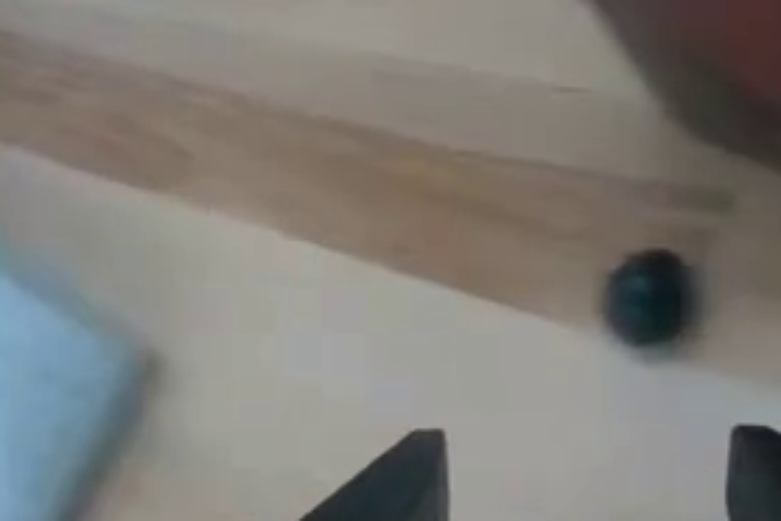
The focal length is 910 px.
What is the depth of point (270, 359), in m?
0.182
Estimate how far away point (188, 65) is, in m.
0.222
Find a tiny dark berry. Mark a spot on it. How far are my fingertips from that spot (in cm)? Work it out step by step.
Where the fingertips would meet: pixel (591, 457), depth ≈ 10.9 cm
Tiny dark berry: pixel (648, 298), depth ≈ 15.1 cm
Forward = object depth - fingertip depth = 15.1 - 10.9 = 4.2 cm
Right of the fingertips ≈ 1.3 cm
Down from the fingertips ≈ -1.9 cm
Straight-line distance = √(forward² + right² + down²) = √(4.2² + 1.3² + (-1.9)²) = 4.8 cm
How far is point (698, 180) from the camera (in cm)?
15.9
